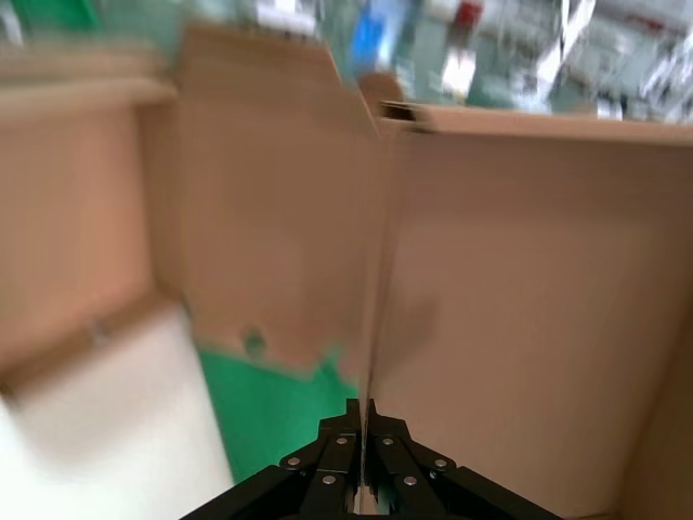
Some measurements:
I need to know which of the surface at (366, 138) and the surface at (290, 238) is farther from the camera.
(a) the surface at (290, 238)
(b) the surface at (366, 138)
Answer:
(a) the surface at (290, 238)
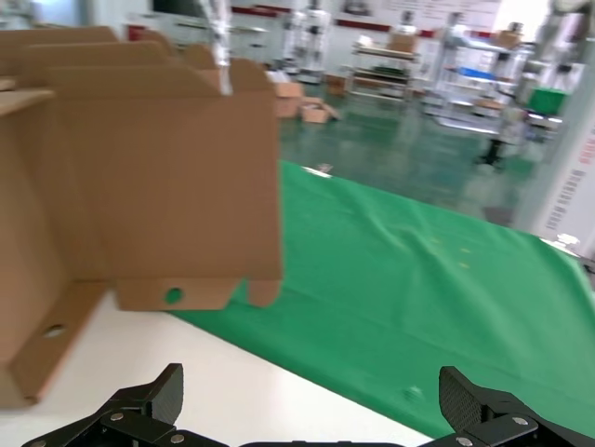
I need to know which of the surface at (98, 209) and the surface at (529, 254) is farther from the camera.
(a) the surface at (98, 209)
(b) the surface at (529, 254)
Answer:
(b) the surface at (529, 254)
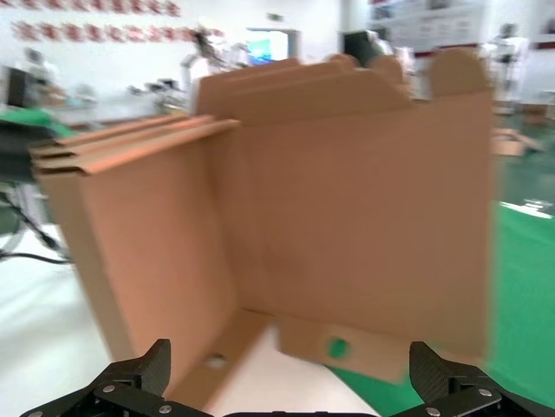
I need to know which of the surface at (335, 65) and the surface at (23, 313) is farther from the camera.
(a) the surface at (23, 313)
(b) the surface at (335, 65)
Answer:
(a) the surface at (23, 313)
